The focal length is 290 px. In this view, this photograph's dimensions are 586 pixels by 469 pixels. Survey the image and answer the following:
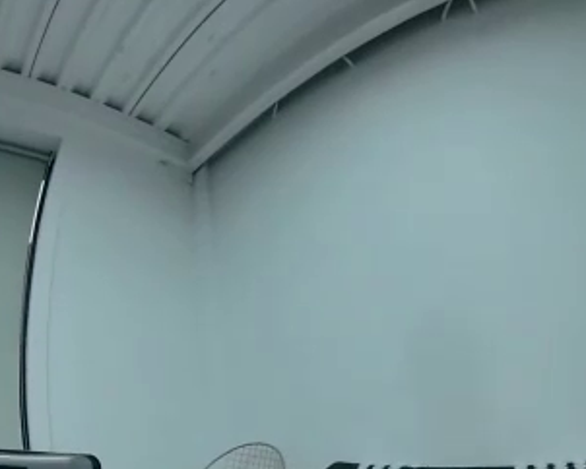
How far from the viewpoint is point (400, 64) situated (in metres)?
1.571

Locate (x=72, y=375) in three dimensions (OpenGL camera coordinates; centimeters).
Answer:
(-108.2, -61.2, -110.3)

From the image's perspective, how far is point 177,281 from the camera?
1827 mm

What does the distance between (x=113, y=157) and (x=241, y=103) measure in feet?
3.001

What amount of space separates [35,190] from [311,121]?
67.95 inches

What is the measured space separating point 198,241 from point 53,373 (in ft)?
4.156

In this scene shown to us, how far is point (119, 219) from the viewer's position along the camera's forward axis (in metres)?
1.714

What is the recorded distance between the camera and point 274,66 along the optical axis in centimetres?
188.2

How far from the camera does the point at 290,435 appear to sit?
1.167 meters

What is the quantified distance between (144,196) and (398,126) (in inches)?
62.65

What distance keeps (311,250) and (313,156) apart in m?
0.572

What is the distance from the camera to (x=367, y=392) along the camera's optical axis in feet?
3.441

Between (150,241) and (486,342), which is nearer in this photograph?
(486,342)

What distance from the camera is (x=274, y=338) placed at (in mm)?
1434

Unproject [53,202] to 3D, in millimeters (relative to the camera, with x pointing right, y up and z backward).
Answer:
(-1323, 264, -1431)

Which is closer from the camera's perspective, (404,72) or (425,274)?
(425,274)

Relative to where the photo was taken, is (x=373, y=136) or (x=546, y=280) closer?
(x=546, y=280)

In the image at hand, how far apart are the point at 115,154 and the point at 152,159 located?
11.17 inches

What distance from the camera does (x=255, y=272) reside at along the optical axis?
1687 mm

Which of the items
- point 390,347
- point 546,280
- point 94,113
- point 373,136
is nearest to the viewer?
point 546,280

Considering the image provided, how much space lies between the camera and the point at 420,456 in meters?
0.827

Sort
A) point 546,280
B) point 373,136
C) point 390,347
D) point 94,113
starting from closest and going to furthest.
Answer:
point 546,280
point 390,347
point 373,136
point 94,113

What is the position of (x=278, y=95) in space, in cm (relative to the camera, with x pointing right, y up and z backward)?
(-8.4, 87.4, -188.7)
